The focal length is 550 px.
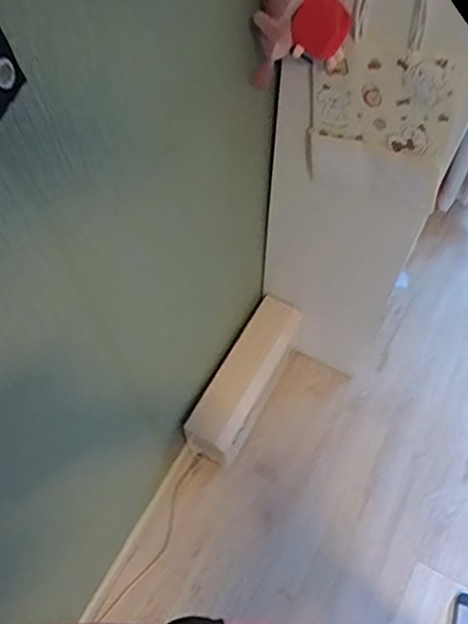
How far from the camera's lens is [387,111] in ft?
2.578

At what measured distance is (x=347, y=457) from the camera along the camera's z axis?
1361mm

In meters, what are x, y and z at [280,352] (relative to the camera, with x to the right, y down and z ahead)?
(0.106, 0.093, 1.263)

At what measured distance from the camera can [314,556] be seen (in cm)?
124.3

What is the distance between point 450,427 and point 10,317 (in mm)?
1202

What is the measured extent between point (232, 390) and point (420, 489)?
0.537 m

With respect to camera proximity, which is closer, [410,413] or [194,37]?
[194,37]

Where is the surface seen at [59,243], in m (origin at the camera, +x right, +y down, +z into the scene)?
(-0.170, -0.067, 0.540)

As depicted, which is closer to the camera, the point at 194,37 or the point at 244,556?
the point at 194,37

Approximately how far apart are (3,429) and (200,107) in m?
0.450

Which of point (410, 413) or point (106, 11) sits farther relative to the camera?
point (410, 413)

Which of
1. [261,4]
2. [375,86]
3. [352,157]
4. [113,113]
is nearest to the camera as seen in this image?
[113,113]

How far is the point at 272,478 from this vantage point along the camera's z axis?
4.364ft

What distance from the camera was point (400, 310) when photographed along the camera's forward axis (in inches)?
62.25

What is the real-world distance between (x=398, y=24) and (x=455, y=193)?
1.045 m

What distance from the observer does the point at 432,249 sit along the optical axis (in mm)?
1670

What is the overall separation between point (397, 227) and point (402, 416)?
62.3cm

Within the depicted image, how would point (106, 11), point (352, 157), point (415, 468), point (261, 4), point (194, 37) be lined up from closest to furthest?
point (106, 11) → point (194, 37) → point (261, 4) → point (352, 157) → point (415, 468)

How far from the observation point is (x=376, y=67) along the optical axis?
2.406 ft

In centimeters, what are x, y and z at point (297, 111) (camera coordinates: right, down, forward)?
(10.4, -32.7, 90.0)

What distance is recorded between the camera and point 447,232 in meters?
1.687

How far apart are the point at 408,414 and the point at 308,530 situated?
0.398 m

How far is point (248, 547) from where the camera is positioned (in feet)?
4.088
